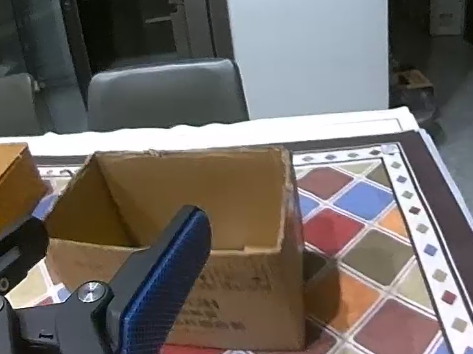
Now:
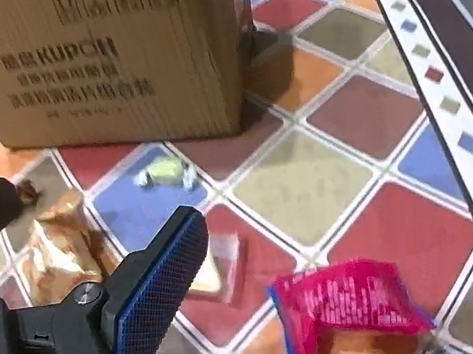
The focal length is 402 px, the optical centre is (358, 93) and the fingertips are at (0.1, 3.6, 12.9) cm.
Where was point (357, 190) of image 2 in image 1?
out of view
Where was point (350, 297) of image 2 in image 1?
out of view
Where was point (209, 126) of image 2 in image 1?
[282, 345]
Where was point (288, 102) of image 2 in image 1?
[339, 324]
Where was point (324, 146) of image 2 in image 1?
out of view
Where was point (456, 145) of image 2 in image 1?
out of view
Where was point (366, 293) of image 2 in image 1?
out of view
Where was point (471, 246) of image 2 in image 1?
out of view
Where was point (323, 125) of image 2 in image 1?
[365, 343]
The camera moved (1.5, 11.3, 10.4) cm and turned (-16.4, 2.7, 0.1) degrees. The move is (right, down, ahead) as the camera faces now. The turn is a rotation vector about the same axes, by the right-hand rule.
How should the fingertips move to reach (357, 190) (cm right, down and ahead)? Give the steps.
In image 1: out of view, so can't triangulate
Depth ≈ 23.4 cm
Right of the camera ≈ 0.0 cm
Down from the camera ≈ 5.8 cm
From the fingertips = (right, down, depth) - fingertips = (0.0, 5.8, 23.4) - (0.1, 3.6, 12.9) = (-0.1, 2.2, 10.5) cm
Would the fingertips close on that exact spot? no
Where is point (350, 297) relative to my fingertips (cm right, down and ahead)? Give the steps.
In image 1: out of view, so can't triangulate
Depth ≈ 15.1 cm
Right of the camera ≈ -0.3 cm
Down from the camera ≈ 8.5 cm
From the fingertips = (right, down, depth) - fingertips = (-0.3, 8.5, 15.1) - (0.1, 3.6, 12.9) = (-0.4, 4.9, 2.2) cm
Would the fingertips close on that exact spot? no
